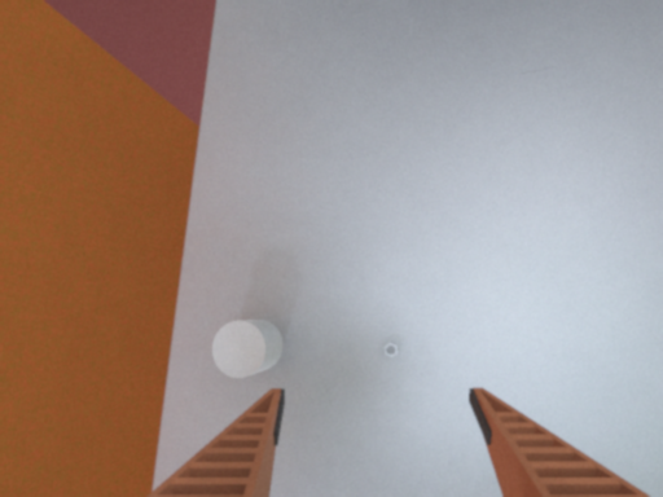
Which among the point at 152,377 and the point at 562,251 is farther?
the point at 152,377

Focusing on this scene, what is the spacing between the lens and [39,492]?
0.700 m

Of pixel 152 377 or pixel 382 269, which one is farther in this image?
pixel 152 377

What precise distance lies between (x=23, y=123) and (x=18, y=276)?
202mm

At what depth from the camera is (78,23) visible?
1.351 metres

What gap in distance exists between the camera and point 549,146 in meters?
0.350

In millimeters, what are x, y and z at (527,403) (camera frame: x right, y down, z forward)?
(136, 107, 331)

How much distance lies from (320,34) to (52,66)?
0.472m

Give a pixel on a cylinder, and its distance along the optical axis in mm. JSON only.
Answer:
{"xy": [246, 347], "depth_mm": 333}

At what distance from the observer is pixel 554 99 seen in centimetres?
35.4

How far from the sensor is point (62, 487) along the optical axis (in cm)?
74.6

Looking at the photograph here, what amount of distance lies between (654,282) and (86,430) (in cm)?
82.5

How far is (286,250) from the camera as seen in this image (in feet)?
1.244

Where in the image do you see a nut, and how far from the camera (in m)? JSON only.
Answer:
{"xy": [396, 350], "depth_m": 0.348}

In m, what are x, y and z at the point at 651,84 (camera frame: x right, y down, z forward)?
(0.229, -0.117, 0.342)

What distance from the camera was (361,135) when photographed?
379 millimetres

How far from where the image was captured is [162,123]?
942mm

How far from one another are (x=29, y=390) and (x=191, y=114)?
79.6cm

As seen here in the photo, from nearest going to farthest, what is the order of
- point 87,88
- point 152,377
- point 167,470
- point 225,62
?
point 167,470 → point 225,62 → point 87,88 → point 152,377
